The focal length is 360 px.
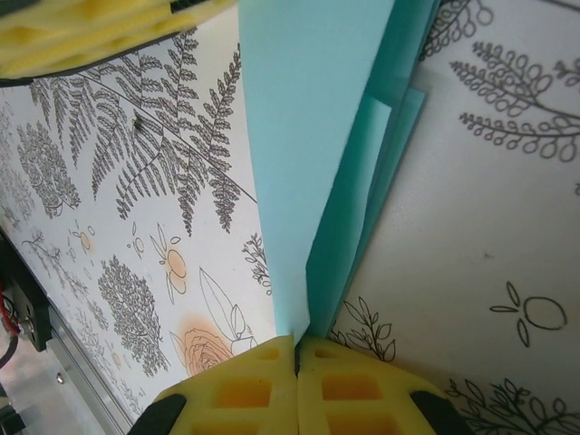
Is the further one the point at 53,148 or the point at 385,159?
the point at 53,148

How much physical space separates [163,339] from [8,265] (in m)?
0.213

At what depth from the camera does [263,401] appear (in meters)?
0.070

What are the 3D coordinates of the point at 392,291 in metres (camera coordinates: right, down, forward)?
(0.020, 0.015, 0.072)

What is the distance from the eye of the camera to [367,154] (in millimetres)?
64

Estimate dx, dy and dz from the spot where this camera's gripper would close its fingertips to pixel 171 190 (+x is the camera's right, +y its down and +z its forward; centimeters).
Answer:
(-4.0, -4.4, 1.9)

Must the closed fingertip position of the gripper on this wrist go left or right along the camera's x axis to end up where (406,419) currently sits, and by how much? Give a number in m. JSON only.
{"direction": "right", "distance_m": 0.017}

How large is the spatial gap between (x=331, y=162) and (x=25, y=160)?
0.207m

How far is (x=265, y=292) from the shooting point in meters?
0.098

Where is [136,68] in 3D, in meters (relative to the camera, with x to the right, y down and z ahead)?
(-0.047, -0.045, 0.105)

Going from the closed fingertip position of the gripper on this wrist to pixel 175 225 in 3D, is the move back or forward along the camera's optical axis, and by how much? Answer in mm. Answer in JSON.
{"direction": "forward", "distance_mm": 24}

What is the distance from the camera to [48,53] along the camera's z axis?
0.190ft

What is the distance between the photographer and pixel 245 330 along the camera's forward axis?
10.9 cm

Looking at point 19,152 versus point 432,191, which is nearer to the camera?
point 432,191

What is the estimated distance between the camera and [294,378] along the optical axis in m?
0.068

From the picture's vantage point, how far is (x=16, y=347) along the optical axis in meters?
0.358

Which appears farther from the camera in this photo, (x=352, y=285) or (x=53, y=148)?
(x=53, y=148)

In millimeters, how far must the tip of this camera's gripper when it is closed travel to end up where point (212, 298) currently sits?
37

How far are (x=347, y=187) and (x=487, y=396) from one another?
47 mm

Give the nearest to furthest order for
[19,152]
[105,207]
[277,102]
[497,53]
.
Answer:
[497,53] < [277,102] < [105,207] < [19,152]

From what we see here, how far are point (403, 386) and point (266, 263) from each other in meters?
0.044

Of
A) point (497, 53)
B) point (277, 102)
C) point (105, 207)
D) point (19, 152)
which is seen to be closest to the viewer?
point (497, 53)

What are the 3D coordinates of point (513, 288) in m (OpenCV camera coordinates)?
(0.036, 0.012, 0.057)

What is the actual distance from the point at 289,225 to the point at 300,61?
3.5 cm

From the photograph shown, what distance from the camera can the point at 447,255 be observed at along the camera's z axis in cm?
6.3

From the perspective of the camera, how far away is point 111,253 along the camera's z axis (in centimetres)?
15.9

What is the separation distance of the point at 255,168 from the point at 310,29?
0.107 ft
